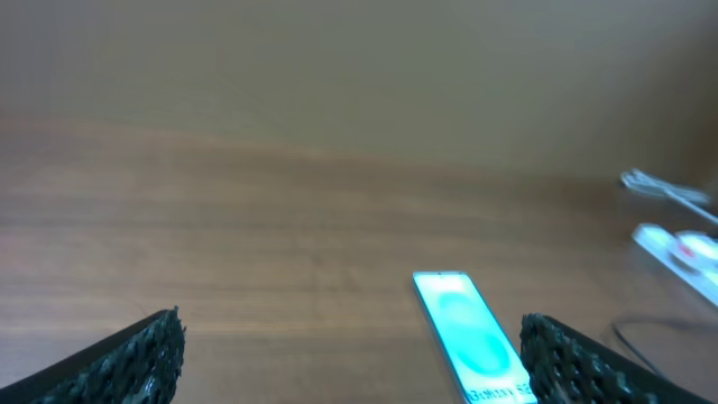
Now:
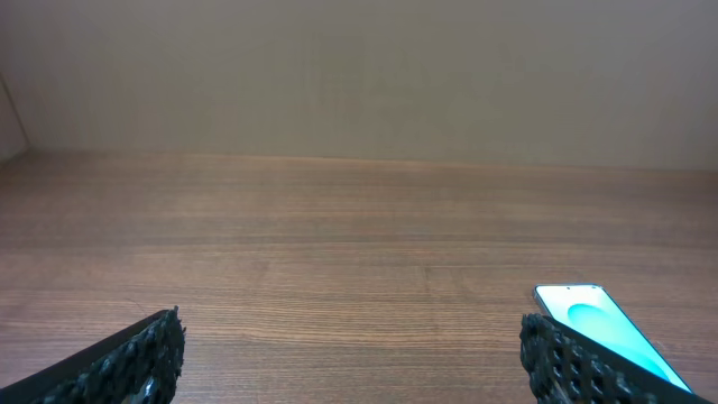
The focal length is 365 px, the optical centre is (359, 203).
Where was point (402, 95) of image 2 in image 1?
[306, 80]
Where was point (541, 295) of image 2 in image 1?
[417, 283]
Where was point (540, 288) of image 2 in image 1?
[416, 276]
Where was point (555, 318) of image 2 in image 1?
[427, 304]
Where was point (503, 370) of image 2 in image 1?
[376, 354]
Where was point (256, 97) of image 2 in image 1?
[142, 61]
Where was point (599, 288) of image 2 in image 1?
[465, 276]
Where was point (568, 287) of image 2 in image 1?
[440, 275]
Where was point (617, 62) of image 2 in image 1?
[501, 75]
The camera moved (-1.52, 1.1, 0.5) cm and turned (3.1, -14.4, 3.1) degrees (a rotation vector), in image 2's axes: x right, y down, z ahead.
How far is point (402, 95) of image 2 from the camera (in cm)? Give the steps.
In image 1: (306, 80)
Lens distortion: small
Without the rotation = (306, 80) rotated by (-3.1, 14.4, -3.1) degrees = (392, 103)
Parallax in x = 392 − 402 = -10 px
Pixels from centre = 392 − 359 = 33 px
Depth = (focal length × move right − pixels from centre × move ahead) / parallax = (365 × (-1.52) − 33 × 0.5) / (-10) = (-554.8 − 16.5) / (-10) = -571.3 / (-10) = 57.1 cm
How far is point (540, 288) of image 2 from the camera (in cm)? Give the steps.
In image 1: (416, 276)
Lens distortion: small
Without the rotation = (416, 276) rotated by (-3.1, 14.4, -3.1) degrees = (522, 297)
Parallax in x = 522 − 540 = -18 px
Pixels from centre = 522 − 359 = 163 px
Depth = (focal length × move right − pixels from centre × move ahead) / parallax = (365 × (-1.52) − 163 × 0.5) / (-18) = (-554.8 − 81.5) / (-18) = -636.3 / (-18) = 35.3 cm
